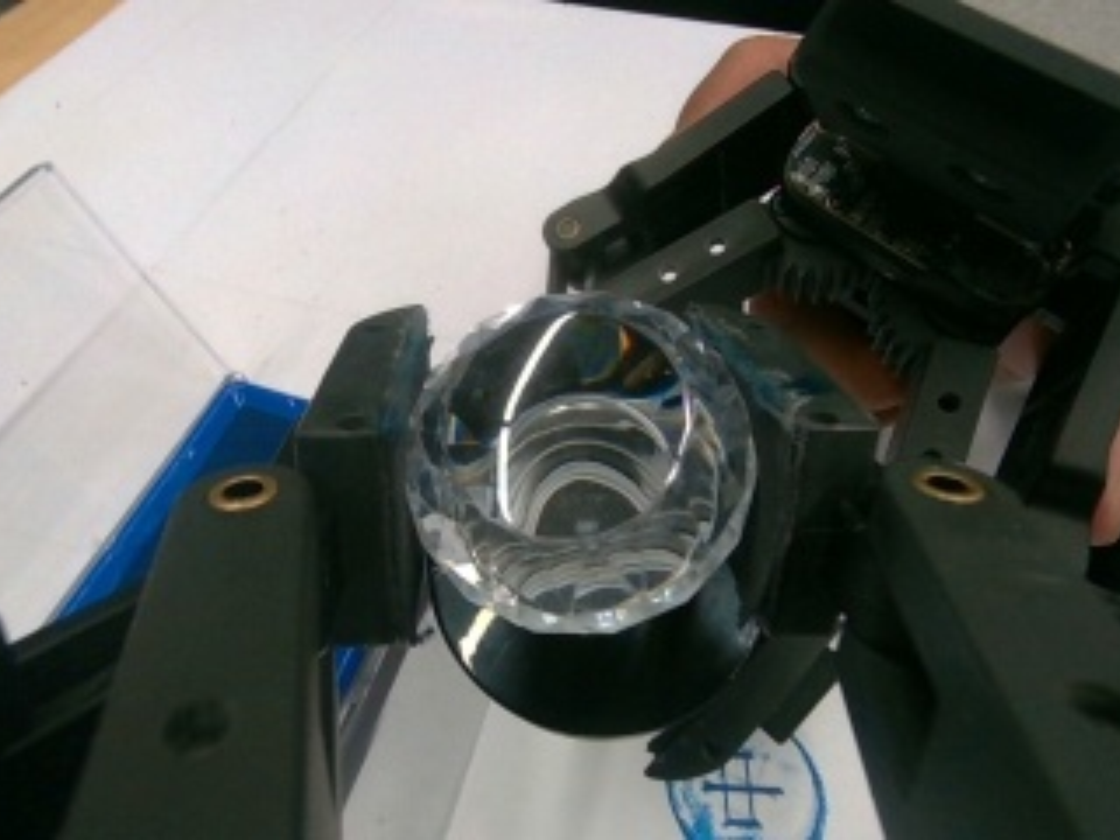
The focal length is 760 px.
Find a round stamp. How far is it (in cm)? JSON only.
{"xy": [757, 799], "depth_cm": 19.5}
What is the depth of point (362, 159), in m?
0.360
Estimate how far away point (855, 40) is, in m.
0.106
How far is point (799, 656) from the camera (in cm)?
11.9
